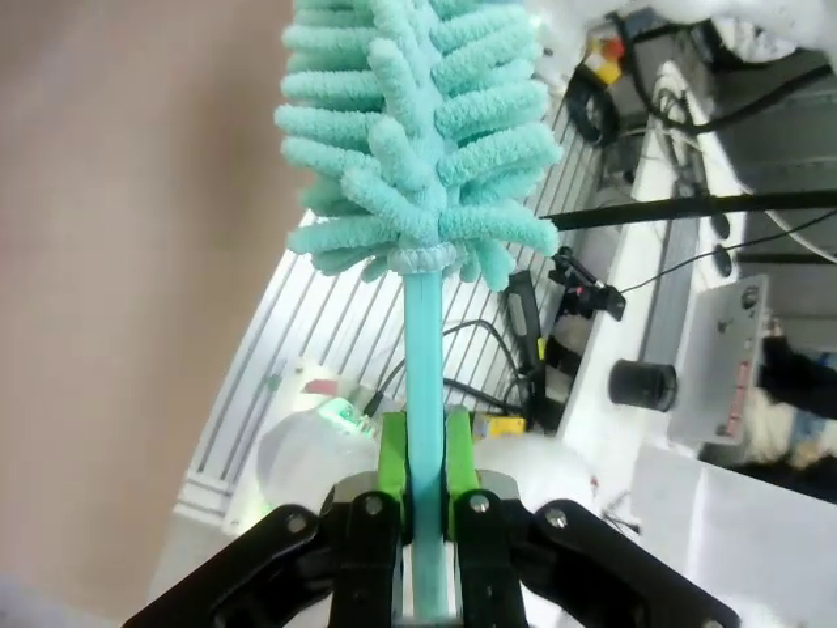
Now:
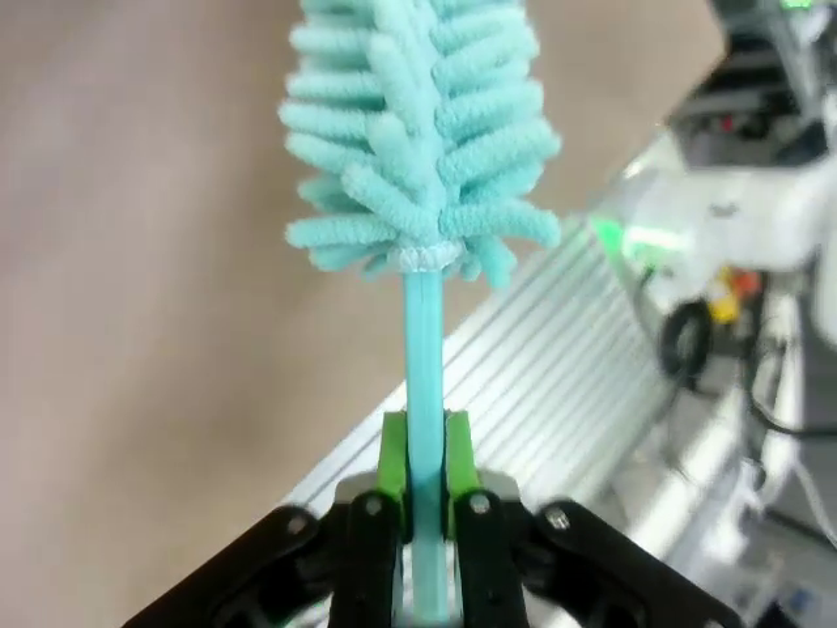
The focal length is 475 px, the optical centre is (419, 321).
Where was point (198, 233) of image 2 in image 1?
[209, 32]
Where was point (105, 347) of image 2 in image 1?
[160, 112]
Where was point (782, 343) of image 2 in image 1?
[679, 95]
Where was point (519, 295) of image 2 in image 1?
hidden
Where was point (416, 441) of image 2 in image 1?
moved
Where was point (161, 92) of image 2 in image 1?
out of view
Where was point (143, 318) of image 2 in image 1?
[184, 88]
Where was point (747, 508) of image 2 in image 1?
[722, 252]
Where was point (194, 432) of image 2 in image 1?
[235, 158]
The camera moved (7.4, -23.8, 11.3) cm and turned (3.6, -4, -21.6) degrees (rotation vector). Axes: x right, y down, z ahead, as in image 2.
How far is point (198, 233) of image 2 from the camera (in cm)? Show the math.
Match in image 1: (209, 32)
Lens distortion: too large to triangulate
Estimated depth ≈ 26.5 cm
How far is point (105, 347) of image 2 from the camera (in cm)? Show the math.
Match in image 1: (160, 112)
Lens distortion: too large to triangulate
Estimated depth ≈ 24.9 cm
